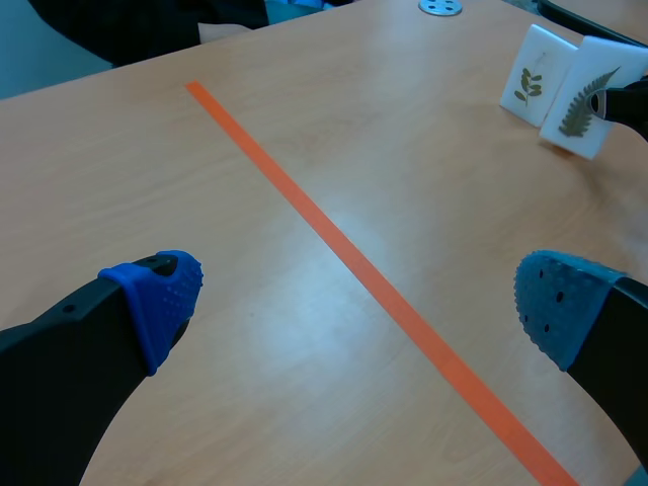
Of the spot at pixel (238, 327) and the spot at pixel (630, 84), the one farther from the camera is the spot at pixel (630, 84).
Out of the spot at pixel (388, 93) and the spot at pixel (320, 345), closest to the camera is the spot at pixel (320, 345).
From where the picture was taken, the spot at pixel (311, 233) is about 357 mm away.
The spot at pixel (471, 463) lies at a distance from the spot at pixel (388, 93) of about 395 mm.
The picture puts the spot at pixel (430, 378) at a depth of 284 mm.
